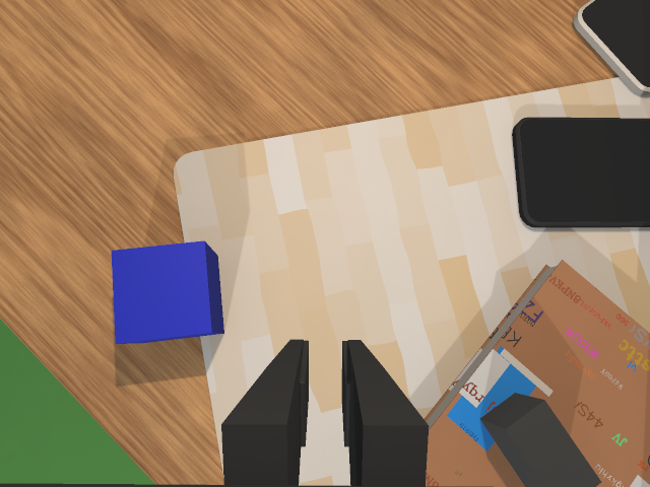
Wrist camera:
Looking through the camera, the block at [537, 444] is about 23.0 centimetres away.
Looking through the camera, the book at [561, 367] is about 27.0 centimetres away.
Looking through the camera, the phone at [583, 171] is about 30.3 centimetres away.
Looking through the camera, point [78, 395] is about 27.2 centimetres away.
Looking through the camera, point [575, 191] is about 30.1 centimetres away.
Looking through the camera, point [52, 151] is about 29.6 centimetres away.
